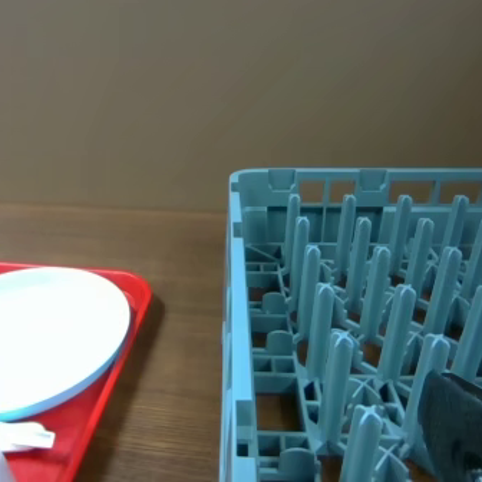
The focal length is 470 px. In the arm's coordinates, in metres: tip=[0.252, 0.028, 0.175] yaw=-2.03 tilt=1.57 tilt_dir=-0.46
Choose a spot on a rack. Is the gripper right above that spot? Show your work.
Rack: pixel (441, 296)
Spot straight below the gripper: below the image
Gap right in the image ~ 0.180 m
Gap up in the image ~ 0.233 m
Image right, in the arm's axes = (cos(yaw), sin(yaw)) = (cos(-2.03), sin(-2.03)) = (-0.443, -0.896)
Image up, in the arm's axes = (-sin(yaw), cos(yaw)) = (0.896, -0.443)
Move = gap right * image right + gap up * image up = 0.180 * (-0.443, -0.896) + 0.233 * (0.896, -0.443) = (0.129, -0.264) m
Target = tip + move = (0.252, 0.028) + (0.129, -0.264) = (0.381, -0.236) m
Distance to move = sqrt(0.129**2 + (-0.264)**2) = 0.294 m
Lined up (within 0.02 m)? 0.294 >= 0.02, so no
